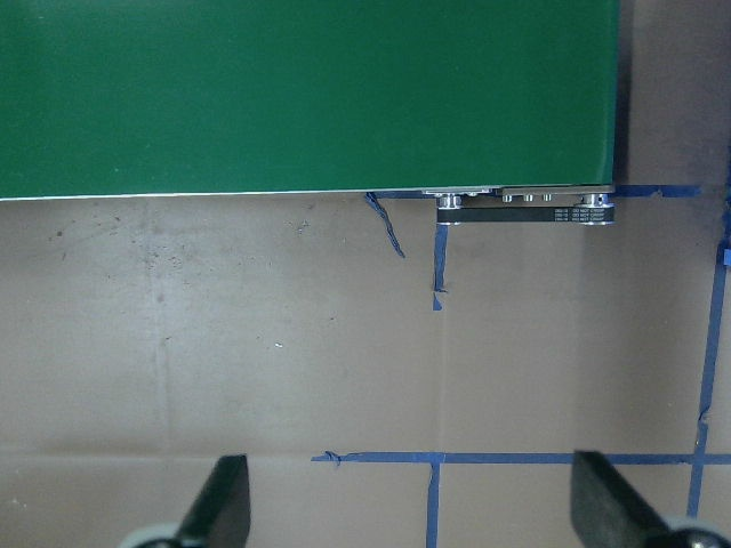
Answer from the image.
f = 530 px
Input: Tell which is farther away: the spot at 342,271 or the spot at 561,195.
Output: The spot at 342,271.
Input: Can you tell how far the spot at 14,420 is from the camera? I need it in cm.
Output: About 49.0 centimetres.
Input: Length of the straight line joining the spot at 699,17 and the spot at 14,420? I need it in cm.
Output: About 68.7 centimetres.
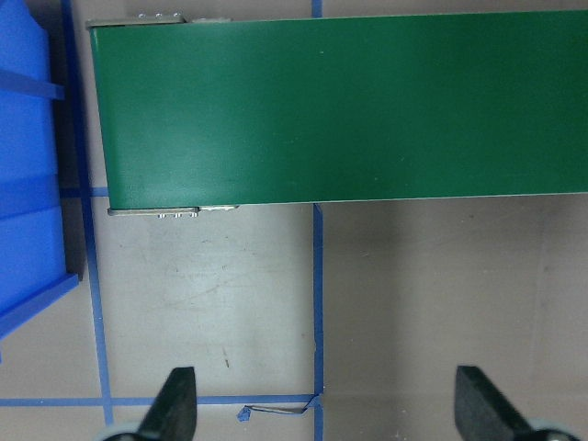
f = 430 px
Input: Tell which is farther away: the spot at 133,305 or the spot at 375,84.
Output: The spot at 133,305.
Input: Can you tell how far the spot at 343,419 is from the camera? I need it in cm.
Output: About 49.0 centimetres.
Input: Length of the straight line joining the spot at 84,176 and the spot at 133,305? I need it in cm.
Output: About 14.5 centimetres.
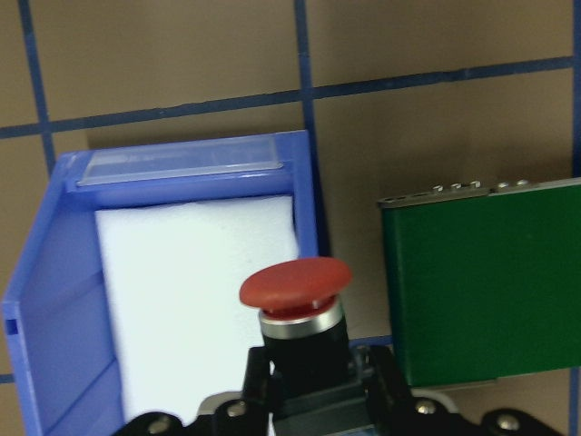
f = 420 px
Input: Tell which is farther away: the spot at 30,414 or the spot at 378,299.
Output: The spot at 378,299.
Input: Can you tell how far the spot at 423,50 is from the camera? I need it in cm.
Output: About 36.9 centimetres.
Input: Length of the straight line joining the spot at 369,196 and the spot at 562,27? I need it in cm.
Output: About 22.2 centimetres.
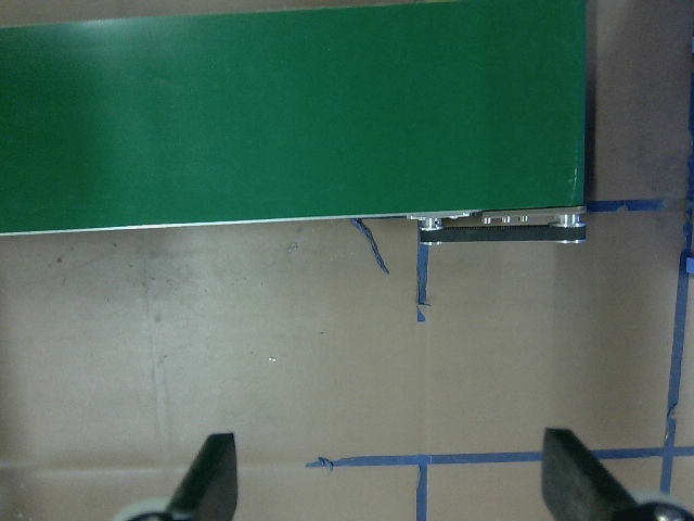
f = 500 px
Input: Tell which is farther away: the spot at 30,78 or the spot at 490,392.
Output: The spot at 490,392.
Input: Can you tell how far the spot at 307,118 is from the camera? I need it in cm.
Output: About 37.2 centimetres.
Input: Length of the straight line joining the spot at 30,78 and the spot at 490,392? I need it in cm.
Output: About 46.3 centimetres.
